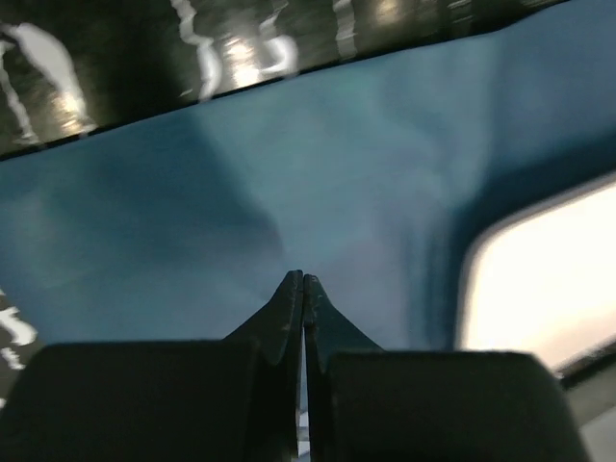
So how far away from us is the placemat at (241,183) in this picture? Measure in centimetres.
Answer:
~14.8 cm
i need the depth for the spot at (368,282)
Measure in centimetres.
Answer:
~20.3 cm
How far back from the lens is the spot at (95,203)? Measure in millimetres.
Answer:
~132 mm
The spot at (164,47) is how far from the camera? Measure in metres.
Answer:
~0.117 m
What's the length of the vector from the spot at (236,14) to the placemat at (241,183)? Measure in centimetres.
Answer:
~5.8 cm
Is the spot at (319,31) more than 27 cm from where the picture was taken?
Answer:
Nope
